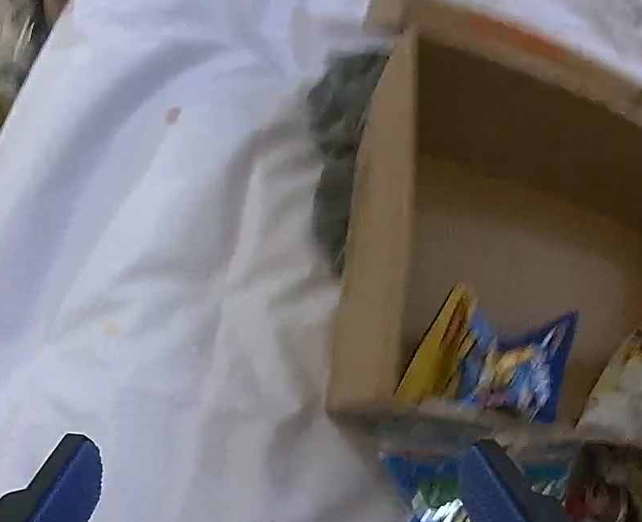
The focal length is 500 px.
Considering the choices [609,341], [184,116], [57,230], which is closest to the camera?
[57,230]

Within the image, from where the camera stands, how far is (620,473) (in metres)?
0.238

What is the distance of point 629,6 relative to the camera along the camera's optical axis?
0.846 metres

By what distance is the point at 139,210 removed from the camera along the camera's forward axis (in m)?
0.297

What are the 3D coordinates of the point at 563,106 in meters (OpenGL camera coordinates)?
(0.140, 0.091, -0.254)

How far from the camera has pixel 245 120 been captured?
13.99 inches

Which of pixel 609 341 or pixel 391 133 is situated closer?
pixel 391 133

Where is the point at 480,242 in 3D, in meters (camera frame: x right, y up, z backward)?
(0.103, 0.013, -0.311)

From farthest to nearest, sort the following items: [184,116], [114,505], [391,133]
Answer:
[184,116], [391,133], [114,505]

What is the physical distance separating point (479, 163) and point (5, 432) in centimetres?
32.9

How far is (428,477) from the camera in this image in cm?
19.2

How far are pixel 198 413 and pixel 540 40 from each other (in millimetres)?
413

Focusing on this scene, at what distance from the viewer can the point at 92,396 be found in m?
0.223

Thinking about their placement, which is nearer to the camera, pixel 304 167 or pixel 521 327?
pixel 521 327

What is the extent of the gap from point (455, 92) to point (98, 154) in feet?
0.751

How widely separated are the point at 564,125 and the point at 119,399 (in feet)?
0.964

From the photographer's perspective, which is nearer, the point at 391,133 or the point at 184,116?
the point at 391,133

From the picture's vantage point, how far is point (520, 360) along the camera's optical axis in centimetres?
25.4

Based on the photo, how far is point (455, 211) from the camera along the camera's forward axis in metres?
0.316

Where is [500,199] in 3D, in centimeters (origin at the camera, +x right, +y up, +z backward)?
(12.4, 4.4, -32.7)

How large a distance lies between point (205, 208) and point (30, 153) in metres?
0.124

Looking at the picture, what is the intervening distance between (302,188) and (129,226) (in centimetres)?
11.7

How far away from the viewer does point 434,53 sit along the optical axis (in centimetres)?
23.9
